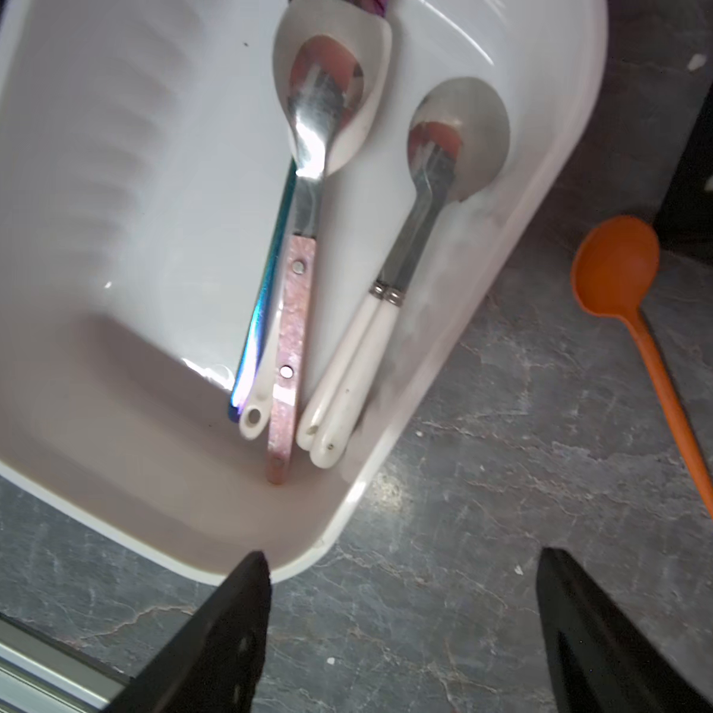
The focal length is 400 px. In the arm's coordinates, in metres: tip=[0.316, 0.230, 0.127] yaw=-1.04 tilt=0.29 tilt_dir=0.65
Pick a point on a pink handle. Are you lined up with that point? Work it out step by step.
Pink handle: pixel (302, 246)
Where the gripper would land: (414, 412)
Offset right in the image ≈ -0.050 m
Offset up in the image ≈ 0.077 m
Image right, in the arm's axes = (cos(yaw), sin(yaw)) = (cos(-1.04), sin(-1.04)) = (0.506, -0.862)
Image up, in the arm's axes = (-sin(yaw), cos(yaw)) = (0.862, 0.506)
Move = offset right · image right + offset up · image up = -0.050 · (0.506, -0.862) + 0.077 · (0.862, 0.506) = (0.041, 0.082) m
Goal = tip + move = (0.316, 0.230) + (0.041, 0.082) = (0.357, 0.312) m
Length of the move = √(0.041² + 0.082²) = 0.092 m
Lined up (within 0.02 m)? 0.092 ≥ 0.02, so no
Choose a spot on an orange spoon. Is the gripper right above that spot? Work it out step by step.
Orange spoon: pixel (619, 254)
Where the gripper would land: (414, 412)
Offset right in the image ≈ 0.091 m
Offset up in the image ≈ 0.075 m
Image right, in the arm's axes = (cos(yaw), sin(yaw)) = (cos(-1.04), sin(-1.04)) = (0.506, -0.862)
Image up, in the arm's axes = (-sin(yaw), cos(yaw)) = (0.862, 0.506)
Move = offset right · image right + offset up · image up = 0.091 · (0.506, -0.862) + 0.075 · (0.862, 0.506) = (0.111, -0.040) m
Goal = tip + move = (0.316, 0.230) + (0.111, -0.040) = (0.427, 0.190) m
Length of the move = √(0.111² + (-0.040)²) = 0.118 m
Lined up (within 0.02 m)? 0.118 ≥ 0.02, so no
